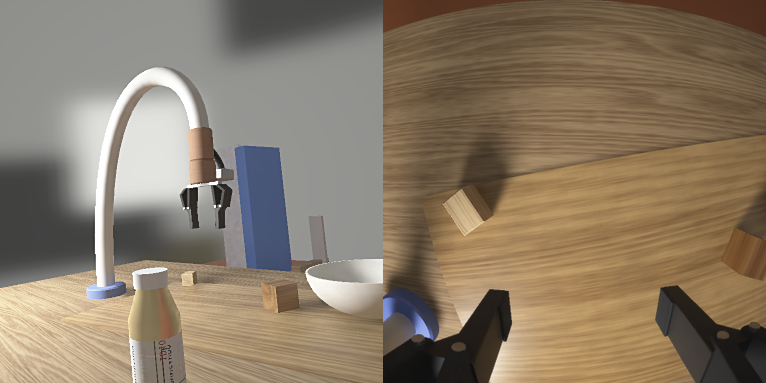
**Quick one: lateral offset from the jaws to the cube located at (x=749, y=255)? [inches] Return JSON. Use signs: + is left.**
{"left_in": -7}

**Where along the depth axis is the cube located at (x=749, y=255), counting from the camera? [inches] Return JSON.**
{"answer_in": 8}

**How far sideways must you move the gripper to be aligned with the block located at (x=467, y=208)? [inches] Return JSON. Positive means left.**
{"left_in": 4}

**In the end effector frame, what up/down move lines me up with the block located at (x=467, y=208)? [inches] Return JSON. Use signs: + is up.**
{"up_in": 1}

**The block located at (x=467, y=208): how far in front of the fingers, along the direction the hand points? [inches] Return JSON.**
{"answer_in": 4}

